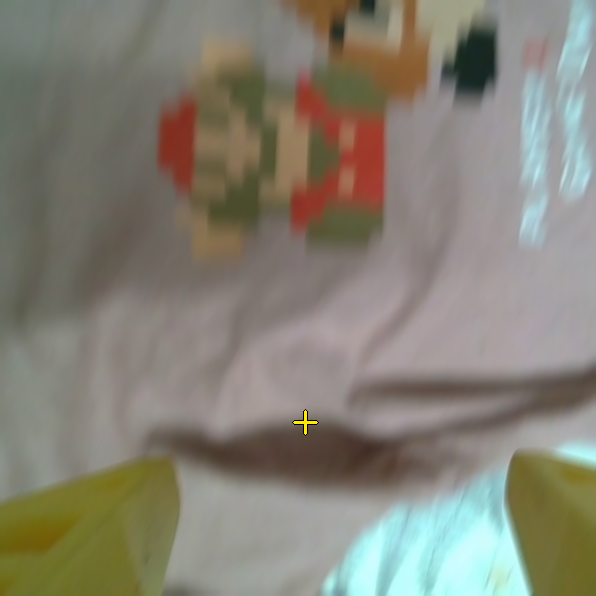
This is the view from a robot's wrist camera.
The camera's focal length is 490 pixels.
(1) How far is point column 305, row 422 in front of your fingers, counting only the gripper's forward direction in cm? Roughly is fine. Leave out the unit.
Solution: 10
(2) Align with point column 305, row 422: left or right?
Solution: left
